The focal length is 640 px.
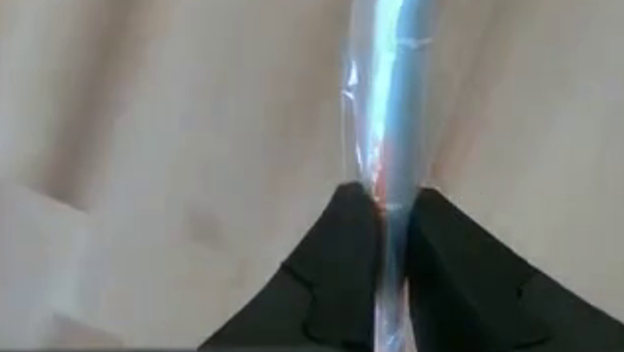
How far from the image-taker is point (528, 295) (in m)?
0.07

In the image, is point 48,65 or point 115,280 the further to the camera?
point 115,280

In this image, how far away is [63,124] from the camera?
0.662 ft

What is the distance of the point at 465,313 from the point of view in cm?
6.6

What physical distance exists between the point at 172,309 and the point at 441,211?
150 millimetres

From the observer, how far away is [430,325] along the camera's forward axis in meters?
0.08

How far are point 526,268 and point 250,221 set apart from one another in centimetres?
13.9

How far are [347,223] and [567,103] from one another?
0.397 feet

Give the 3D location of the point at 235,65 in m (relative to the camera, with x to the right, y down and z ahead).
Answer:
(-0.023, -0.033, 0.190)

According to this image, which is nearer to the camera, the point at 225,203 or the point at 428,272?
the point at 428,272

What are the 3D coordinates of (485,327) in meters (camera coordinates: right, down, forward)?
(0.017, 0.014, 0.062)

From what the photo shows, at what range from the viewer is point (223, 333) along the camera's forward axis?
0.206ft

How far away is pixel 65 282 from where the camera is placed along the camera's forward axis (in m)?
0.22

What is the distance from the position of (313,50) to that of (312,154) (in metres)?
0.03

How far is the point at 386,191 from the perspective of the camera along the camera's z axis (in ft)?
0.33

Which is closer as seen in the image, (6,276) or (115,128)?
(115,128)

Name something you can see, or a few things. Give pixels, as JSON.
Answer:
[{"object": "wrapped toothbrush", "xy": [396, 30]}]

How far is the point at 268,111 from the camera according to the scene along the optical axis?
194mm
